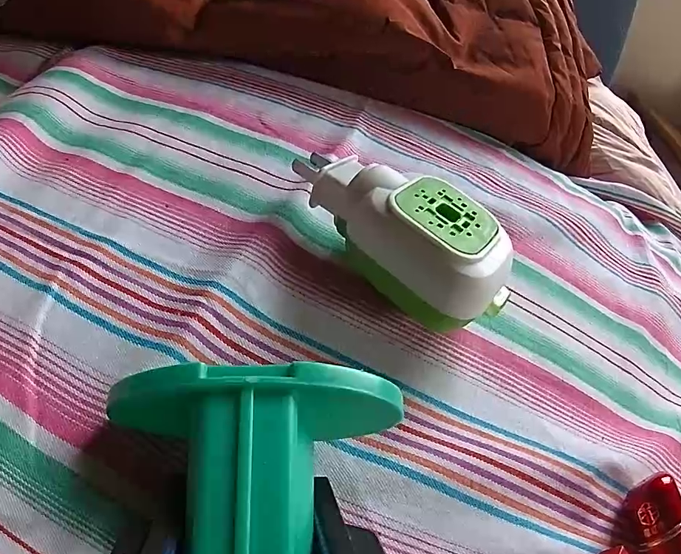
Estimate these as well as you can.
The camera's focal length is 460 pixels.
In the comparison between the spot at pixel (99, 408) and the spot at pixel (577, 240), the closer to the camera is the spot at pixel (99, 408).
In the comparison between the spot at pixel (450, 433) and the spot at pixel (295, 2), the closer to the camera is the spot at pixel (450, 433).
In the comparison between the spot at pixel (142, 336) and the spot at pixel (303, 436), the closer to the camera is the spot at pixel (303, 436).
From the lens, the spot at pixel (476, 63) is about 30.3 centimetres away.
